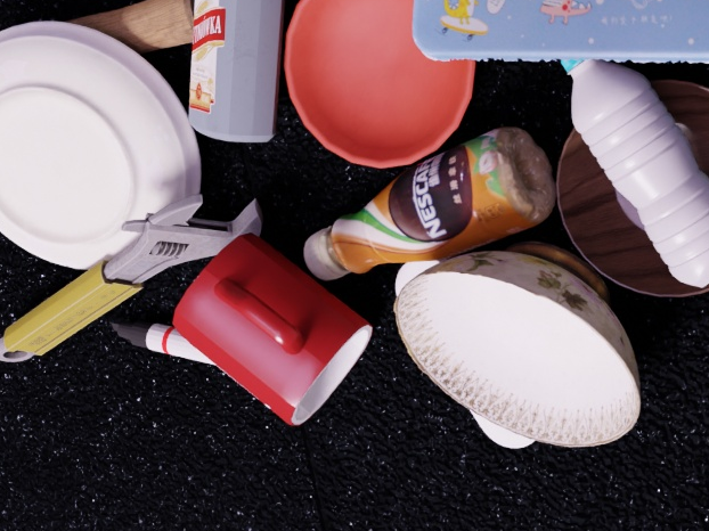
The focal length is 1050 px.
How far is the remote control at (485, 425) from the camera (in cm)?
65.6
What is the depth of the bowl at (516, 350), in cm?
59.4
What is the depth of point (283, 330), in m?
0.607
